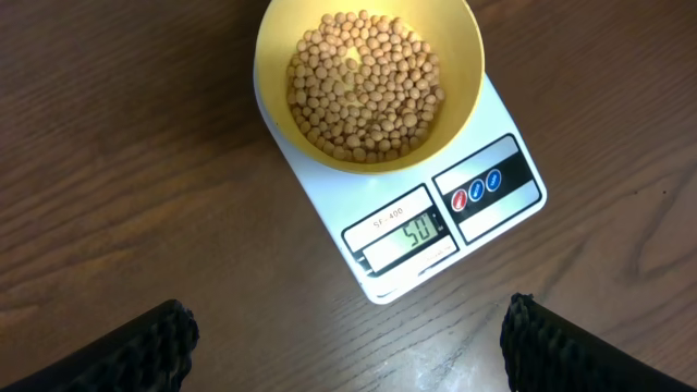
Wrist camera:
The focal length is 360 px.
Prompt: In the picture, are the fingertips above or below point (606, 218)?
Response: In the picture, the fingertips are below point (606, 218).

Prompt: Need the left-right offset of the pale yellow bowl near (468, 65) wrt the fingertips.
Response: Measured left/right from the fingertips, the pale yellow bowl near (468, 65) sits 7 cm right.

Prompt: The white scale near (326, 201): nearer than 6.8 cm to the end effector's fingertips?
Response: No

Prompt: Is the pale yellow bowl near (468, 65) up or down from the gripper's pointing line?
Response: For pointing at the pale yellow bowl near (468, 65), the required vertical shift in the end effector's frame is up.

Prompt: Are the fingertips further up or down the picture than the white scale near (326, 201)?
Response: The fingertips are further down in the picture.

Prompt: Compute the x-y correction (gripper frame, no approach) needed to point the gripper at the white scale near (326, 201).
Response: In gripper coordinates, pointing the fingers straight at the white scale near (326, 201) calls for a shift of 2 cm left and 4 cm down.

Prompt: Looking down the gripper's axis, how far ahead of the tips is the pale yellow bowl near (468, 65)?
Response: The remaining forward travel before the fingers are even with the pale yellow bowl near (468, 65) is 14 cm.

